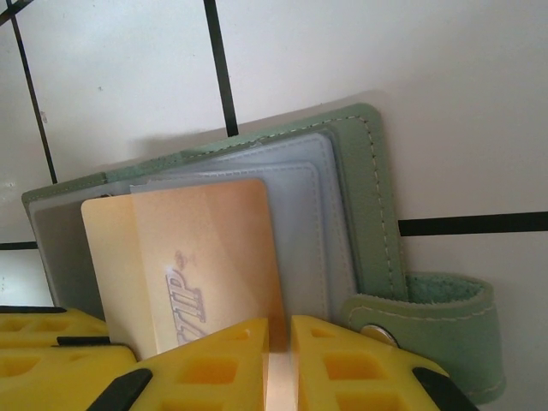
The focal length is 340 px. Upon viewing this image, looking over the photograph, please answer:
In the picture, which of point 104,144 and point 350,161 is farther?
point 104,144

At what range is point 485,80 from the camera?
6.6cm

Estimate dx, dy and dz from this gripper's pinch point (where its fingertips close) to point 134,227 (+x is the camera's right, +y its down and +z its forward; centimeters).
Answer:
(-4.2, -2.9, 0.5)

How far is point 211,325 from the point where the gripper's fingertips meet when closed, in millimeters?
20

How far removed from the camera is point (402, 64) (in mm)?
73

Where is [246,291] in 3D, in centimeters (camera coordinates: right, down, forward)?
(-0.7, 2.2, 9.0)

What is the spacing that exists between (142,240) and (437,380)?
0.263 feet

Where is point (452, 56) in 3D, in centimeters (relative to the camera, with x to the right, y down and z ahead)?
(3.6, -3.1, 6.8)

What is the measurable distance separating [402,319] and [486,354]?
17 millimetres

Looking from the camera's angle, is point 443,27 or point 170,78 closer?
point 443,27

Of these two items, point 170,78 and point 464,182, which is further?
point 170,78

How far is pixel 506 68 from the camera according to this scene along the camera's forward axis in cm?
6.4

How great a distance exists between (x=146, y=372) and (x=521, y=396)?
0.263 ft

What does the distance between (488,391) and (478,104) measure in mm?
58

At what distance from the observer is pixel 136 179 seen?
4.30 inches

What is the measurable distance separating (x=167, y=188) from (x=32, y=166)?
0.338ft

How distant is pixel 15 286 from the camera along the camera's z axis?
0.616 ft

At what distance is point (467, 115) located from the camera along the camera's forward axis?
69 millimetres

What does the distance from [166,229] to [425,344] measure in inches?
2.74

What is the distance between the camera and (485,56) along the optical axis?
2.57 inches

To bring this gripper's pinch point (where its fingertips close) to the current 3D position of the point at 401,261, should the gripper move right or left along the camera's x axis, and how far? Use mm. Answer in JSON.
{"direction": "right", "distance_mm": 27}

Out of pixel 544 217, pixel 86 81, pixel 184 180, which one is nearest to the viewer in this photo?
pixel 544 217

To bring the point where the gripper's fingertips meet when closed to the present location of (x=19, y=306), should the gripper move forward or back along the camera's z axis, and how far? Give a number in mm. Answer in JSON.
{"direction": "forward", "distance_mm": 30}

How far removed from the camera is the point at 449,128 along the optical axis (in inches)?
2.79

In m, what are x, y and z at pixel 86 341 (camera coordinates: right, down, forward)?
(-0.058, 0.041, 0.104)

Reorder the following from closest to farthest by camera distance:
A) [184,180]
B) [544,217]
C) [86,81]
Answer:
[544,217] → [184,180] → [86,81]

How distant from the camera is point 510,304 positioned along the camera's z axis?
7.2 centimetres
